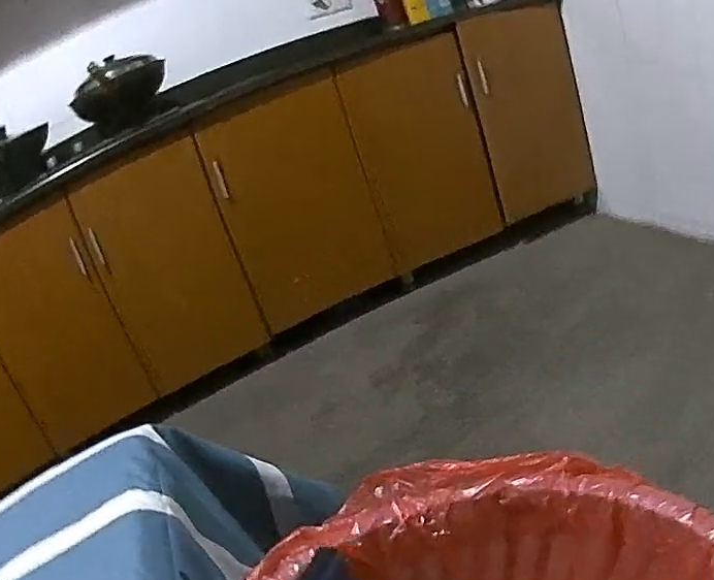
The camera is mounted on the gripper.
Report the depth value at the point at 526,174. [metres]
1.975 metres.
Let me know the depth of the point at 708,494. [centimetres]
82.8 centimetres.
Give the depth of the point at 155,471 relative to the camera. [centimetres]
49.5 centimetres.
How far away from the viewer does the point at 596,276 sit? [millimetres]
1640 millimetres.
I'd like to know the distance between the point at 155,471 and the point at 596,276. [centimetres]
141.9 centimetres.
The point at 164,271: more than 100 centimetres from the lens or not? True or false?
True.
